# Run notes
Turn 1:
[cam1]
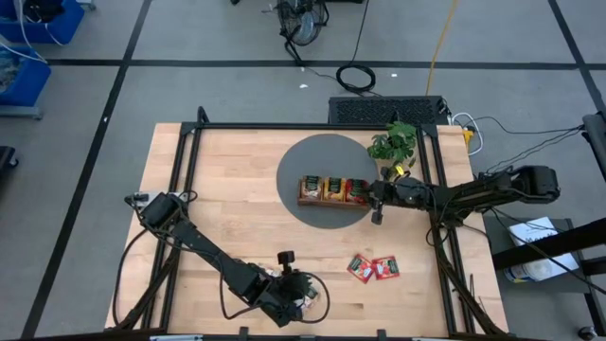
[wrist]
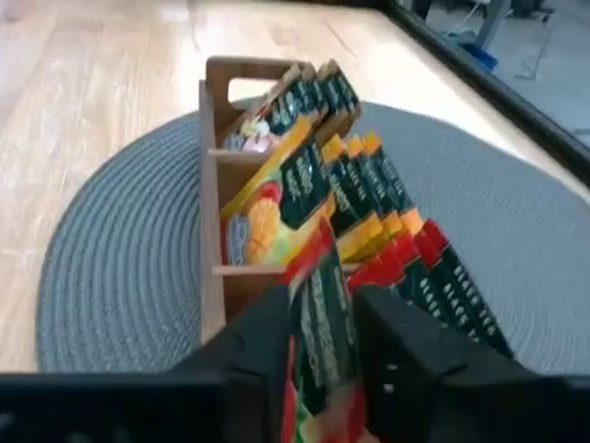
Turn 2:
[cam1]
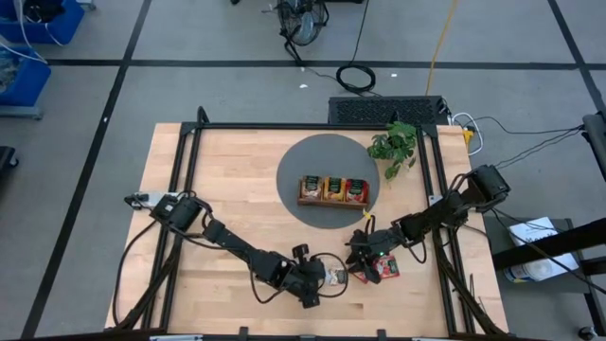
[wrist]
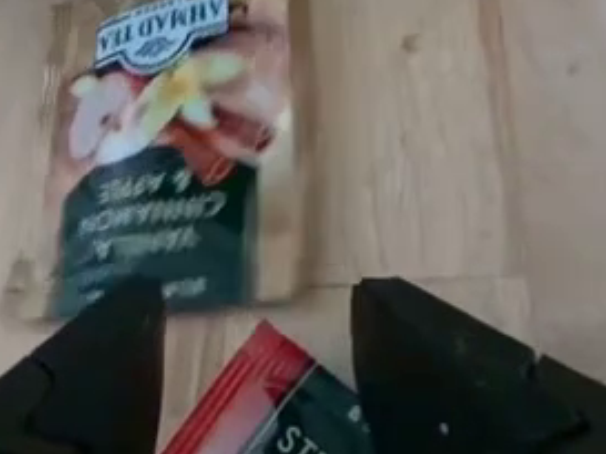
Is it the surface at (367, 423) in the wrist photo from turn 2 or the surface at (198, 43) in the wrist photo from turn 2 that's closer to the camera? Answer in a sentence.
Between the surface at (367, 423) in the wrist photo from turn 2 and the surface at (198, 43) in the wrist photo from turn 2, the one that comes first in depth is the surface at (367, 423) in the wrist photo from turn 2.
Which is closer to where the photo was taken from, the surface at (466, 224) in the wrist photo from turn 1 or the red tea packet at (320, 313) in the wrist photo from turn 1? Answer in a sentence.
Comparing the surface at (466, 224) in the wrist photo from turn 1 and the red tea packet at (320, 313) in the wrist photo from turn 1, the smaller distance from the camera belongs to the red tea packet at (320, 313) in the wrist photo from turn 1.
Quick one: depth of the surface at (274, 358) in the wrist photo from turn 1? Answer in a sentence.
Measured from the camera, the surface at (274, 358) in the wrist photo from turn 1 is 0.067 m away.
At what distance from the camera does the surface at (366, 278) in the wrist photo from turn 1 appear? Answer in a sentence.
From the lens, the surface at (366, 278) in the wrist photo from turn 1 is about 0.122 m away.
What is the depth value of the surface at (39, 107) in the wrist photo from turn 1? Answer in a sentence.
Looking through the camera, the surface at (39, 107) in the wrist photo from turn 1 is about 0.302 m away.
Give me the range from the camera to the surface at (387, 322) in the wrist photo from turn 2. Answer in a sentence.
The distance between the lens and the surface at (387, 322) in the wrist photo from turn 2 is 0.094 m.
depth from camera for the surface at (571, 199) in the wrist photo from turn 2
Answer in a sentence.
The range from the camera to the surface at (571, 199) in the wrist photo from turn 2 is 0.104 m.
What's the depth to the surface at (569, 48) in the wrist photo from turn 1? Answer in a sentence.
The camera is separated from the surface at (569, 48) in the wrist photo from turn 1 by 3.346 m.
